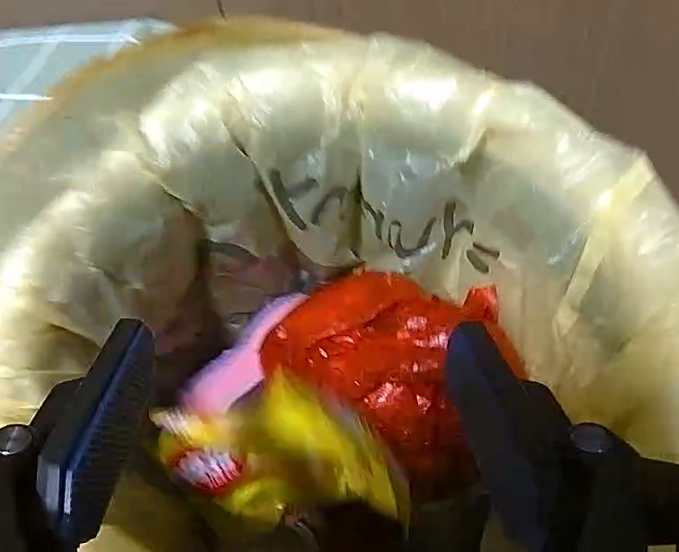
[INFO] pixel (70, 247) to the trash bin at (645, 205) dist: 18.3 centimeters
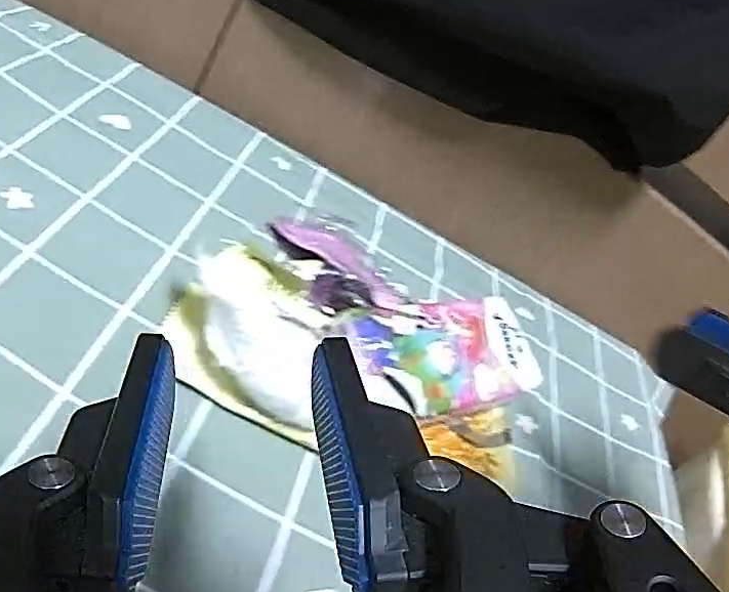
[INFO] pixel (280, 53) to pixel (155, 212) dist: 15.7 centimeters
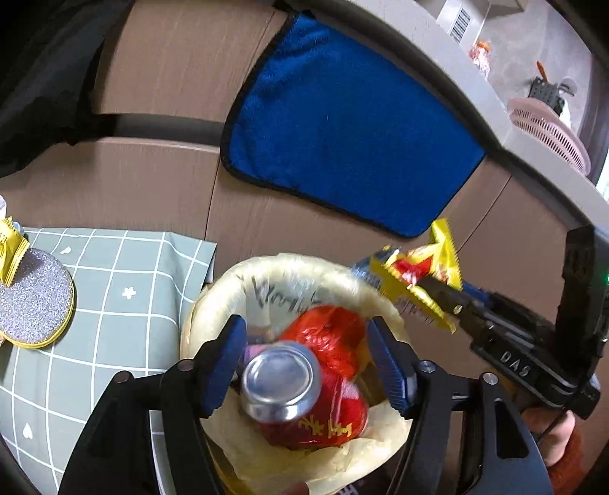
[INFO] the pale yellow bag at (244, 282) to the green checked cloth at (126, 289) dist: 11.6 centimeters
